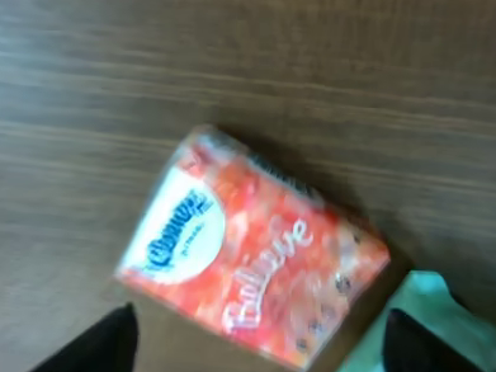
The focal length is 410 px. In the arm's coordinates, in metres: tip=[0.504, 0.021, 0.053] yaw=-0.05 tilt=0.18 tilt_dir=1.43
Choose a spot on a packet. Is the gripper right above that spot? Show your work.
Packet: at (245, 254)
Where the gripper would land: (258, 264)
Offset right in the picture ~ -0.004 m
Offset up in the picture ~ 0.004 m
Picture right, in the arm's axes = (cos(yaw), sin(yaw)) = (cos(-0.05), sin(-0.05)) = (0.999, -0.050)
Picture up, in the arm's axes = (-sin(yaw), cos(yaw)) = (0.050, 0.999)
Move = offset right * picture right + offset up * picture up = -0.004 * (0.999, -0.050) + 0.004 * (0.050, 0.999) = (-0.004, 0.004) m
Target = tip + move = (0.504, 0.021) + (-0.004, 0.004) = (0.500, 0.025) m
Length of the move = sqrt((-0.004)**2 + 0.004**2) = 0.006 m
Lined up (within 0.02 m)? 0.006 < 0.02, so yes
